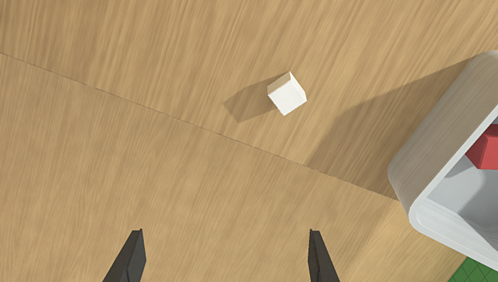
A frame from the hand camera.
(1) In the wrist view, how should the gripper be shifted to sit in line with point x=404, y=31 in inches? Round it.
Solution: right 5 inches, then up 1 inch
(2) Is the robot's tool lined up with point x=303, y=107, allowing 1 inch of error? Return a boolean.
Solution: false
(3) Which is closest to the gripper fingers — the cube at x=485, y=149 or the block at x=286, y=93?
Solution: the block
(4) Do you know how far the fingertips are from point x=278, y=33 in inches? Round it.
Solution: 10 inches
(5) if the hand moves 7 inches straight ahead, does it still fall short of point x=303, y=107
Return a boolean.
Solution: true
